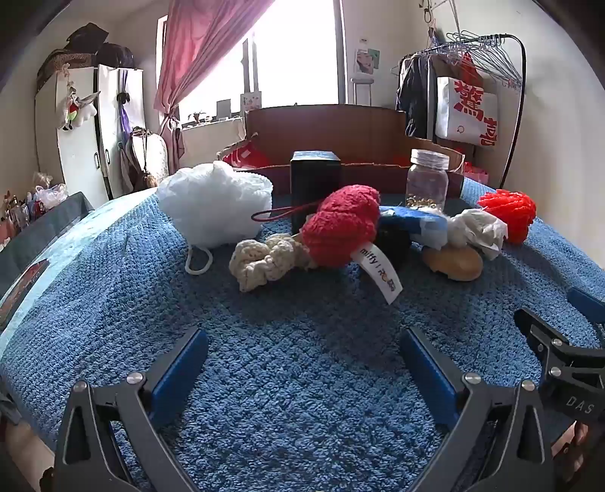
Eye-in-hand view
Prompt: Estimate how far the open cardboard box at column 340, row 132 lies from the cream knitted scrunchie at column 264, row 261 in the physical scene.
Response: approximately 18.1 inches

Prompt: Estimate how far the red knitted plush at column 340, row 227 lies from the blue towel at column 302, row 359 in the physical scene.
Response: approximately 2.8 inches

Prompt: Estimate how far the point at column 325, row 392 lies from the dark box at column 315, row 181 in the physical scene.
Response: approximately 6.0 inches

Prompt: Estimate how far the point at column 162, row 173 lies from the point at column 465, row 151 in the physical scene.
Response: approximately 86.9 inches

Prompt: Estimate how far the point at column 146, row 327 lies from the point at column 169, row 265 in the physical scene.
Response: approximately 2.7 inches

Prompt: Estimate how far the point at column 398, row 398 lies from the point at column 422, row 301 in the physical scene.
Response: approximately 2.7 inches

